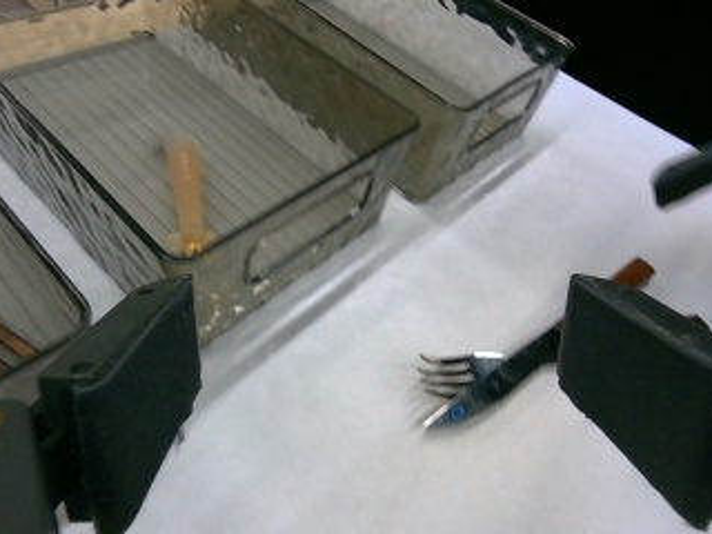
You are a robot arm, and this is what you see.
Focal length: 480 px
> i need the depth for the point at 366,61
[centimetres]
28.6
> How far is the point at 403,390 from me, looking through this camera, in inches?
9.5
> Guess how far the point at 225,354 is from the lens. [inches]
9.2
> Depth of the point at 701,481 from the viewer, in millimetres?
69
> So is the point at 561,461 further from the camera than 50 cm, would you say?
No
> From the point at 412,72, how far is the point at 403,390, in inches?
11.8
